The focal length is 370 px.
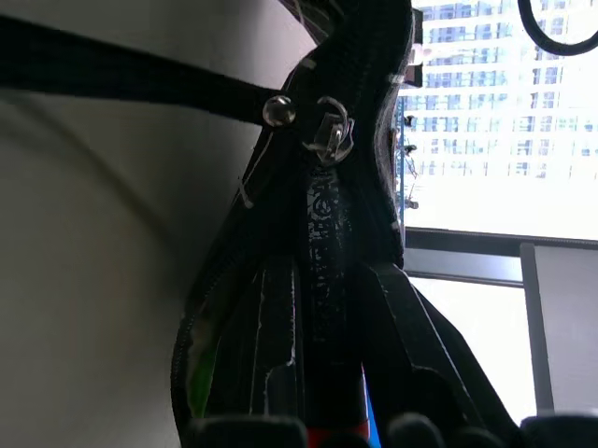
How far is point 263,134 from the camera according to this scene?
0.309 feet

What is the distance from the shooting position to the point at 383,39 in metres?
0.09

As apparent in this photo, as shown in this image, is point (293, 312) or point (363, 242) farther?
point (363, 242)

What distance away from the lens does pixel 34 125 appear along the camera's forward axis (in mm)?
75

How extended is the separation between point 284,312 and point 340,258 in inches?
1.07

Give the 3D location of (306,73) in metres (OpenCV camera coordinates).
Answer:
(0.003, -0.038, 0.092)

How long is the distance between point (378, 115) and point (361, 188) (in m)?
0.02

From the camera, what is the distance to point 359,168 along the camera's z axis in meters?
0.09

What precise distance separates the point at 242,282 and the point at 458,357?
1.96 inches

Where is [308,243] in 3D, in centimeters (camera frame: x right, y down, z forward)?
(0.4, 0.5, 9.1)

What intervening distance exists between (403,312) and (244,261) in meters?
0.04

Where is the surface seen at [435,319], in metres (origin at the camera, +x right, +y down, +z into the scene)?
(0.027, 0.018, 0.070)

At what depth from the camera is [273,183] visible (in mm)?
92

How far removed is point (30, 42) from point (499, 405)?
112 millimetres

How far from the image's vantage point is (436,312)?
2.84 inches

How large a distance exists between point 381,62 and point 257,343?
7.2 centimetres

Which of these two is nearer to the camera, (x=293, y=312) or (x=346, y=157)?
(x=293, y=312)

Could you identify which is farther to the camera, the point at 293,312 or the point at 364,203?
the point at 364,203

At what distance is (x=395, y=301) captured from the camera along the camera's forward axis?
7.2 centimetres

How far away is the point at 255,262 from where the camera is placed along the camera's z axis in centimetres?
9.1

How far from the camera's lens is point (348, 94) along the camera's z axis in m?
0.09
